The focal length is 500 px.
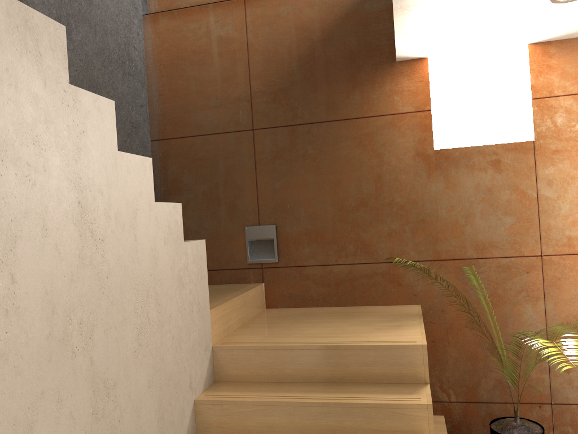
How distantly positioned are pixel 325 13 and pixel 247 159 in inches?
44.0

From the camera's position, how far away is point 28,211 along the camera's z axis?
4.46 feet

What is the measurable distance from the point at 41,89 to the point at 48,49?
0.13 meters

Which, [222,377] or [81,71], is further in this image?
[81,71]

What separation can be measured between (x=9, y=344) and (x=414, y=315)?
225cm

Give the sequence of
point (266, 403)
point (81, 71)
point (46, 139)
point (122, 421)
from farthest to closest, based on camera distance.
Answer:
point (81, 71), point (266, 403), point (122, 421), point (46, 139)

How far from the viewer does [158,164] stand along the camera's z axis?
3.68 m

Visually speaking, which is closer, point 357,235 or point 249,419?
point 249,419

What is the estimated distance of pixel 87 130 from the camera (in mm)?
1637

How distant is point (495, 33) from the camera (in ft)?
9.45

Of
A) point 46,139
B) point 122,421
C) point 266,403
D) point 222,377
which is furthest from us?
point 222,377

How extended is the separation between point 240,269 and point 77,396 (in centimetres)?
207

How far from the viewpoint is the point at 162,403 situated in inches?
78.7

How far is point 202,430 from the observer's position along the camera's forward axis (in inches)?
89.8

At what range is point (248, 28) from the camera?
11.5 feet

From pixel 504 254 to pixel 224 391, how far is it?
1.93 meters

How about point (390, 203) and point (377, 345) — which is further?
point (390, 203)

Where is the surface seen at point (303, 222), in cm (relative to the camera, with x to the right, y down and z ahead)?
(10, 4, 344)

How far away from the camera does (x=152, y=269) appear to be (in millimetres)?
1995

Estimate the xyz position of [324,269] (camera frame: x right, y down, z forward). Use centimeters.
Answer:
(24, 36, 341)

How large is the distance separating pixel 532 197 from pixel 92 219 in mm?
2612

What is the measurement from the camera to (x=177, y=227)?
2236 millimetres

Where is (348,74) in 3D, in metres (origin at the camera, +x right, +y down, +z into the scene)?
(0.40, -0.96, 3.36)
